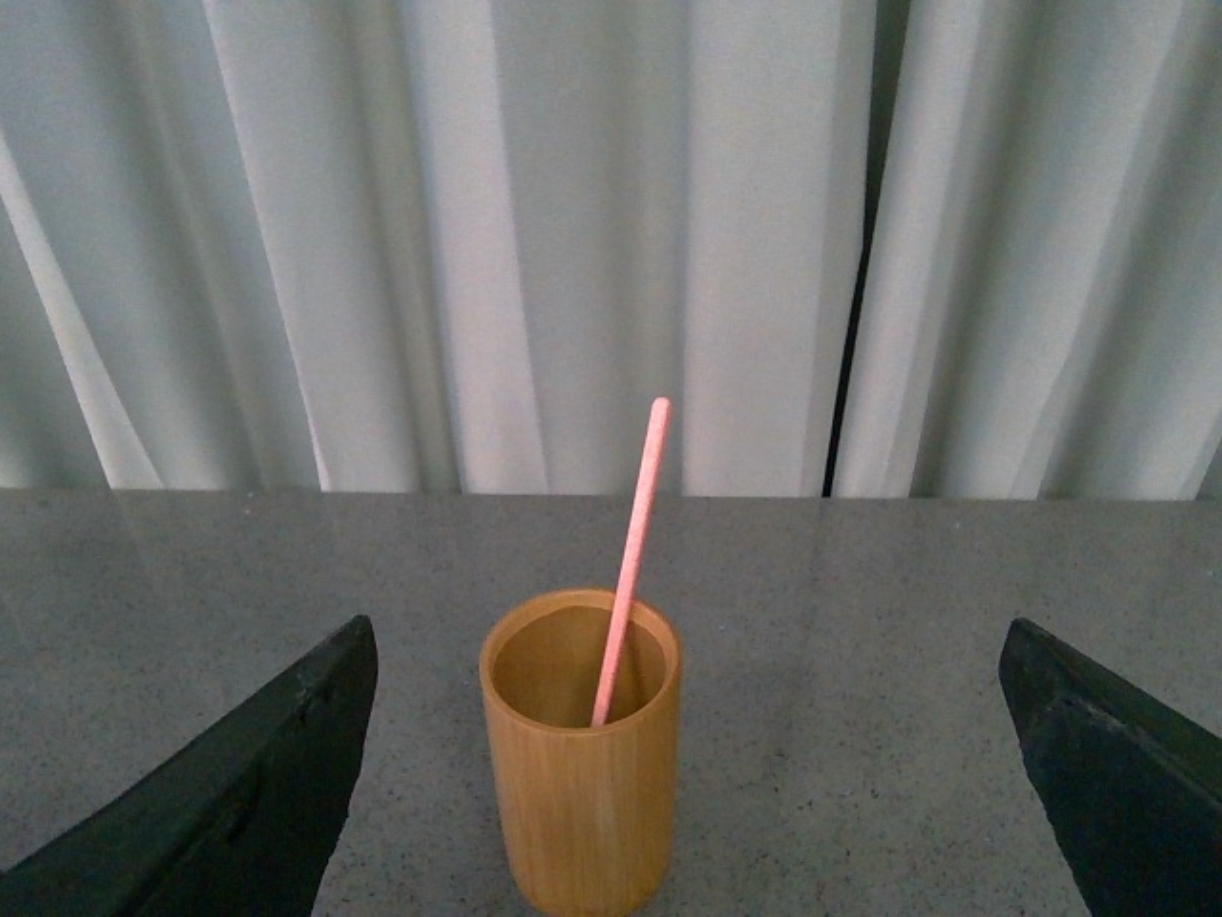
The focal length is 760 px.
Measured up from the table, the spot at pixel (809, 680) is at zero centimetres.
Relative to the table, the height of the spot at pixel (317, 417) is eight centimetres.
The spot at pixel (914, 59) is thirty-three centimetres above the table.
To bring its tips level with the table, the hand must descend twenty-seven centimetres.
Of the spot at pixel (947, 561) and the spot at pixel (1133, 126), the spot at pixel (947, 561) is lower.
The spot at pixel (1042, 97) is thirty-one centimetres above the table.
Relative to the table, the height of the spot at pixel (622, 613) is thirteen centimetres.
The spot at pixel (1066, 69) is thirty-two centimetres above the table.
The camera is thirty-four centimetres above the table.
